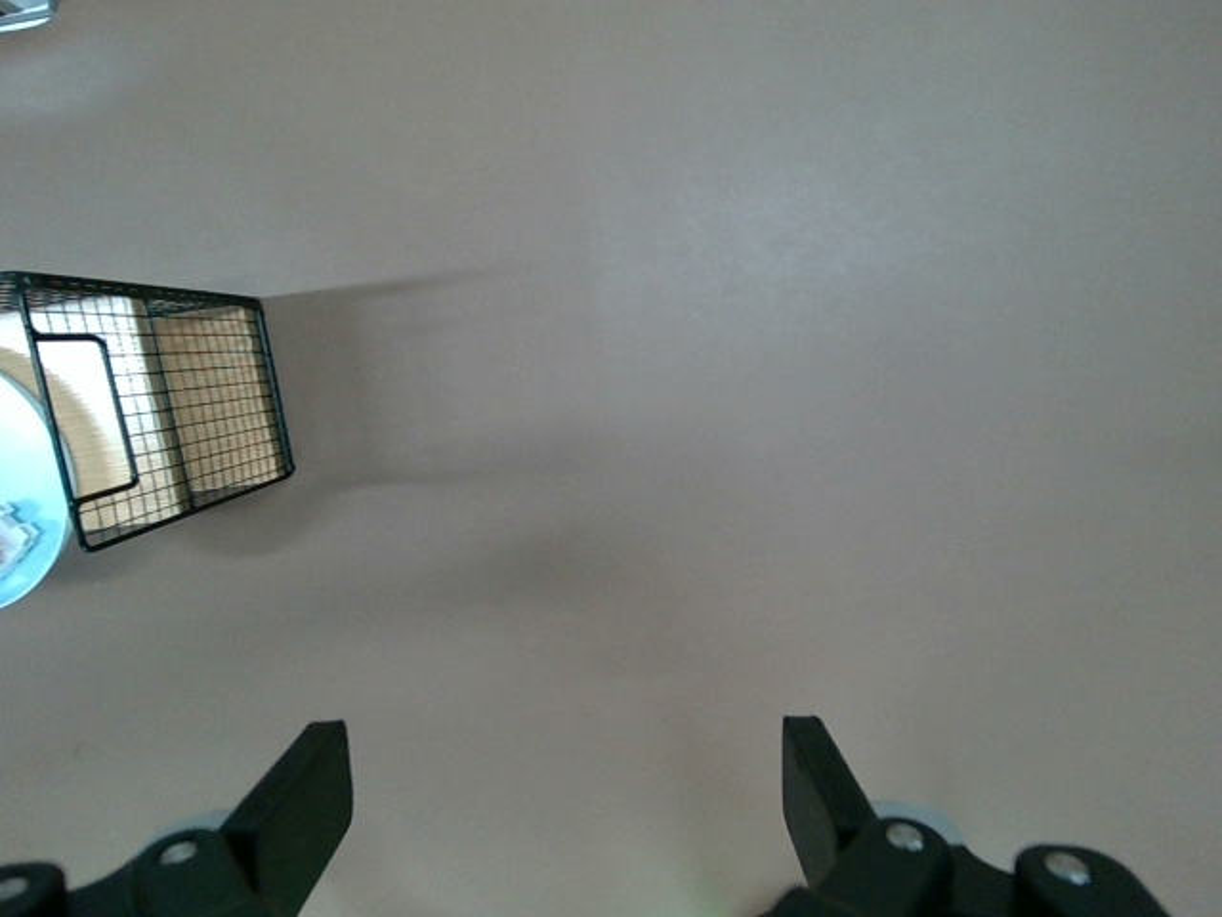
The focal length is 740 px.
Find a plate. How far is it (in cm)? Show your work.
Pixel: (35, 526)
Edges: (35, 402), (35, 585)
Span in the image = 585 − 402 = 183 px
True span ≈ 12.7 cm
Depth = focal length × true span / span in the image = 740 × 12.7 / 183 = 51.4 cm
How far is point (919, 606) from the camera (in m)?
0.645
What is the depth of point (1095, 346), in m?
0.596
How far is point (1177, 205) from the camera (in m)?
0.572
